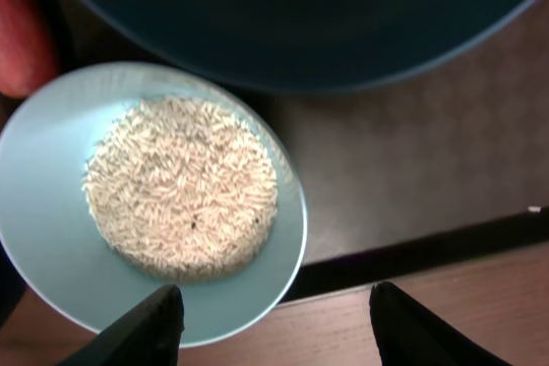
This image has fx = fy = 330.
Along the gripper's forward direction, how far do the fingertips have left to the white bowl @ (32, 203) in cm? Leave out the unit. 4.4
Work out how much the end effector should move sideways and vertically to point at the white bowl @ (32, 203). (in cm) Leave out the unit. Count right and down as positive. -9.8, -0.7
